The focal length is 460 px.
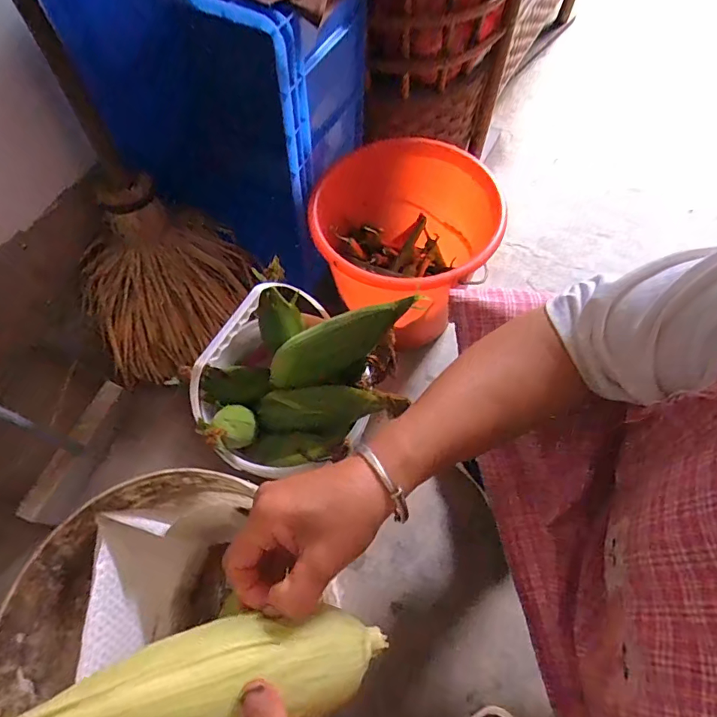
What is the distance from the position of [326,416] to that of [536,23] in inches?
44.10

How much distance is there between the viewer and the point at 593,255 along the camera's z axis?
995 mm

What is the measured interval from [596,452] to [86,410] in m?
0.80

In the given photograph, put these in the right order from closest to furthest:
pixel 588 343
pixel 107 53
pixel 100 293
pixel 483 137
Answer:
pixel 588 343
pixel 107 53
pixel 100 293
pixel 483 137

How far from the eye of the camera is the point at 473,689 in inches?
26.25

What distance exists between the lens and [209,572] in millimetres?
673

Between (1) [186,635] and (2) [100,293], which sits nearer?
(1) [186,635]

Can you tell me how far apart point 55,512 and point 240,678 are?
66.9cm

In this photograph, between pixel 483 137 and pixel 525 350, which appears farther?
pixel 483 137

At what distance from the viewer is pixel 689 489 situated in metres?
0.26

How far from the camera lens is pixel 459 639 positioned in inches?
27.73

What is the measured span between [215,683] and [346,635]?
0.09 meters

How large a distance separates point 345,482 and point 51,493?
68.9cm

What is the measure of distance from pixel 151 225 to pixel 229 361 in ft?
1.18

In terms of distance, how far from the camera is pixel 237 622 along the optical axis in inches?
10.83

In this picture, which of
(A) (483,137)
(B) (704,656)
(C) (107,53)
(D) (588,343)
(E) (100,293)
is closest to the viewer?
(B) (704,656)

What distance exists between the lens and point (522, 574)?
490 millimetres

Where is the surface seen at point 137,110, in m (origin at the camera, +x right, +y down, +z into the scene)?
(-0.359, -0.405, 0.747)

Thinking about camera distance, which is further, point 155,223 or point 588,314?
point 155,223

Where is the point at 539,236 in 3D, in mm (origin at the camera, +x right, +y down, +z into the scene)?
(403, -272, 1021)

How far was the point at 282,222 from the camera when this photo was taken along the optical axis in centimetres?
88.9

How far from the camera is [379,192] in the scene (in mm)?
858

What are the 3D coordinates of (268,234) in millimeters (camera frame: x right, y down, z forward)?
(-183, -251, 932)
